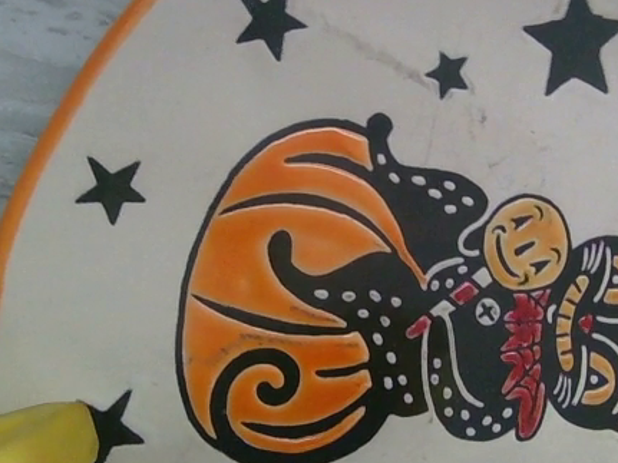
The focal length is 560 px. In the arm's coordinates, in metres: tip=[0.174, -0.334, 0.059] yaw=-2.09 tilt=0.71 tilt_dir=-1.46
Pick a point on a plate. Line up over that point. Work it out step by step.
Plate: pixel (366, 224)
Spot straight below the gripper: (287, 379)
Error right in the image ≈ 0.018 m
Error up in the image ≈ 0.032 m
Image right, in the arm's axes = (cos(yaw), sin(yaw)) = (cos(-2.09), sin(-2.09)) = (-0.496, -0.868)
Image up, in the arm's axes = (-sin(yaw), cos(yaw)) = (0.868, -0.496)
Move = error right × image right + error up × image up = 0.018 × (-0.496, -0.868) + 0.032 × (0.868, -0.496) = (0.019, -0.031) m
Target = tip + move = (0.174, -0.334) + (0.019, -0.031) = (0.193, -0.365) m
Length of the move = √(0.019² + (-0.031)²) = 0.036 m
Lined up to begin with (within 0.02 m)? 0.036 ≥ 0.02, so no
